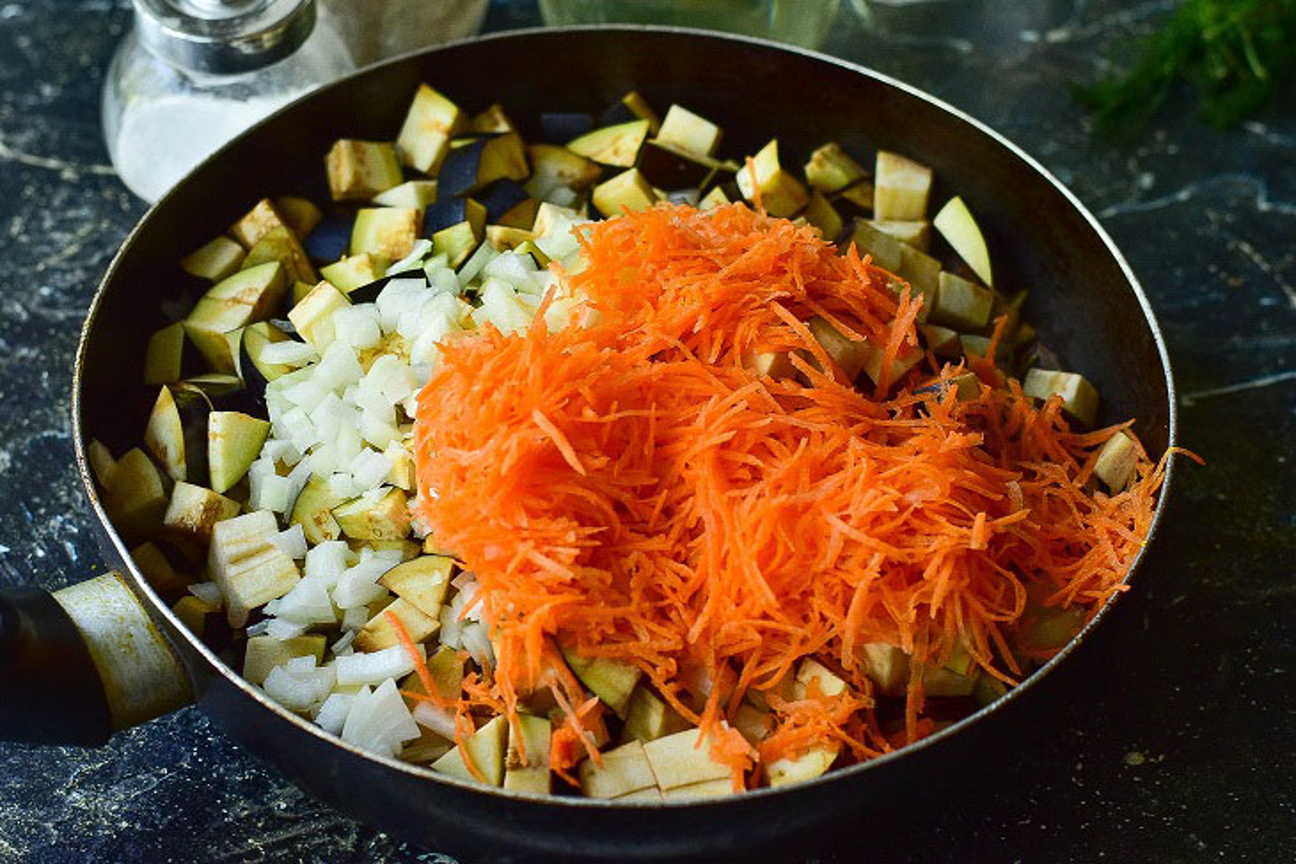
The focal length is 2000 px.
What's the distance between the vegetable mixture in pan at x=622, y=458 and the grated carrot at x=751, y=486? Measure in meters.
0.032
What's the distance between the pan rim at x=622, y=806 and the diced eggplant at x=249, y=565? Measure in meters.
0.125
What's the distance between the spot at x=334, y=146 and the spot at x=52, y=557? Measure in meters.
0.142
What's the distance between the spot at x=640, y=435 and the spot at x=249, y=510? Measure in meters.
0.107
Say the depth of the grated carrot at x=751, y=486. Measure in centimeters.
47.4
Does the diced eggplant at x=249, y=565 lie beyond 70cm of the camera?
Nope.
